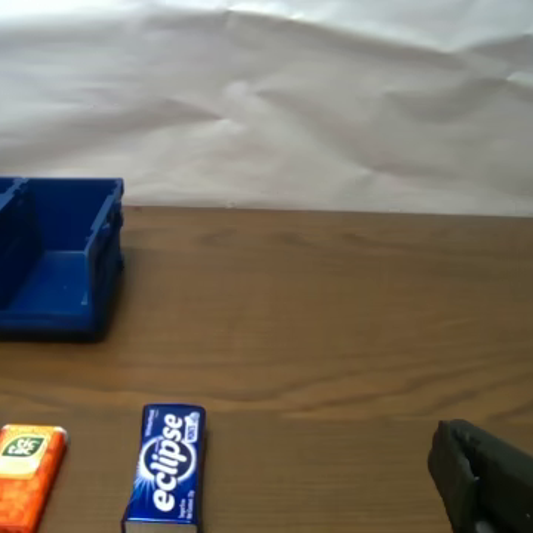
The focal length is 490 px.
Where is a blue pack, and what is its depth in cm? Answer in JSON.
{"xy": [165, 496], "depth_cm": 24.0}
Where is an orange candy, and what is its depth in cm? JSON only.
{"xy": [11, 493], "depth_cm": 24.8}
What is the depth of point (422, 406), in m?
0.331
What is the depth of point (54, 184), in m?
0.466
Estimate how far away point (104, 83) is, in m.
0.529
